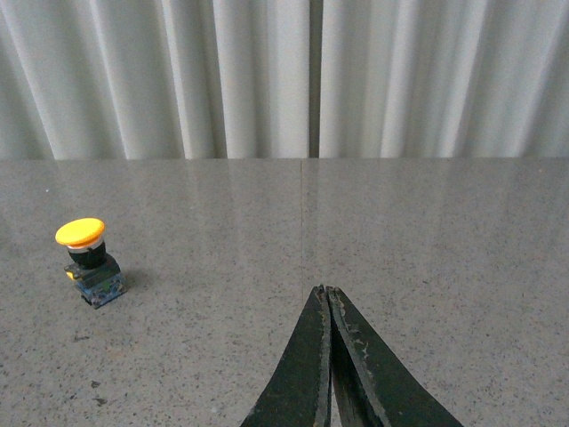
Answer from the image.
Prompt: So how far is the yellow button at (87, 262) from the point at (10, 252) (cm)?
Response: About 17.8 cm.

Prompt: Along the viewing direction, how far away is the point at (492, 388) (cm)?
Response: About 26.2 cm.

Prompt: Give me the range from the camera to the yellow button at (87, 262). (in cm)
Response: About 31.1 cm.

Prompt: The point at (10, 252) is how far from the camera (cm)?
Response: About 41.1 cm.

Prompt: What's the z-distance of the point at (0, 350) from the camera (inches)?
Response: About 11.4 in.

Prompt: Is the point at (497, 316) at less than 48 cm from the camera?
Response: Yes.

